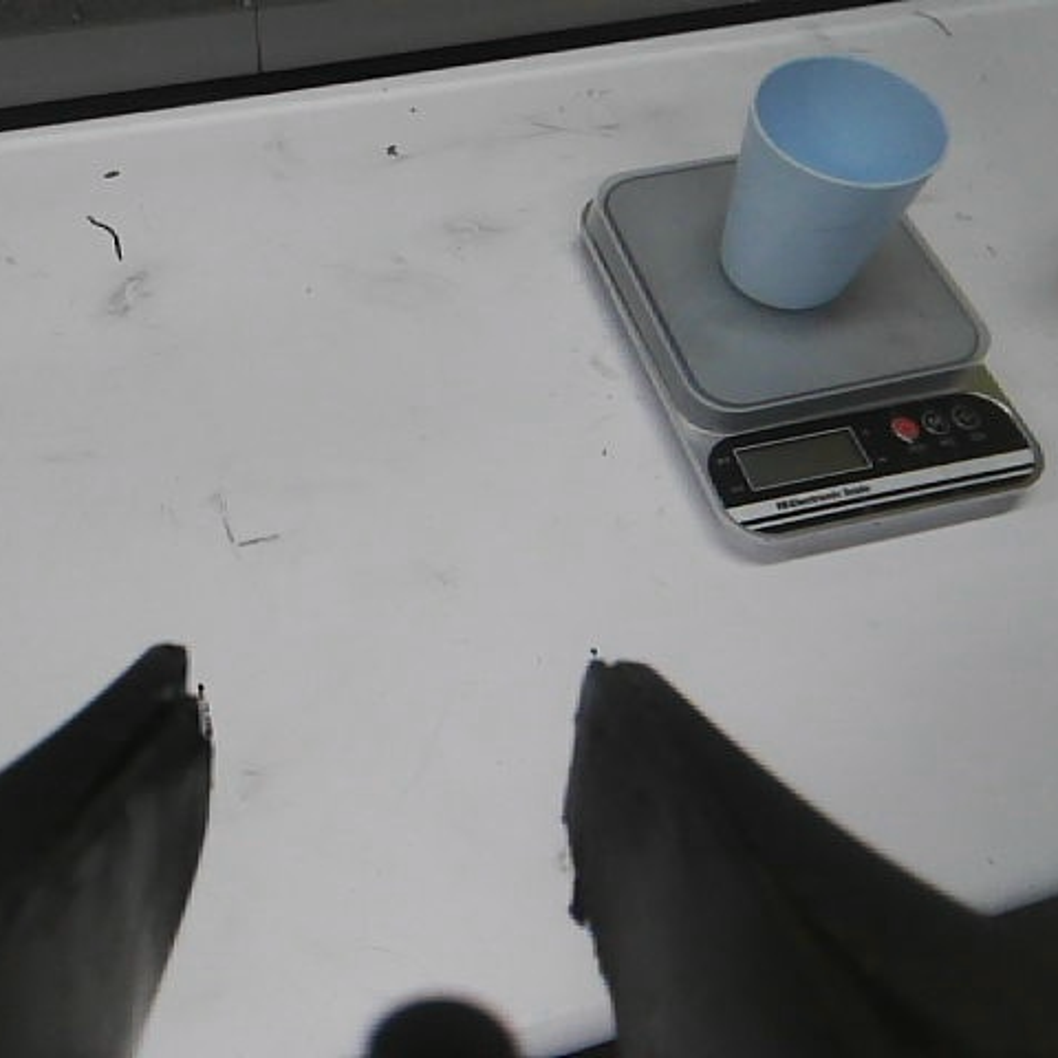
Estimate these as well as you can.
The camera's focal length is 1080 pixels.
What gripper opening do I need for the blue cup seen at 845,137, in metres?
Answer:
0.068 metres.
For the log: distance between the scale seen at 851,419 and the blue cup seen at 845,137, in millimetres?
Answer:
117 millimetres.
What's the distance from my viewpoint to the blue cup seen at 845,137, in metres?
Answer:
0.452 metres.
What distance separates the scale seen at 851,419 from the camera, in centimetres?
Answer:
46.4 centimetres.
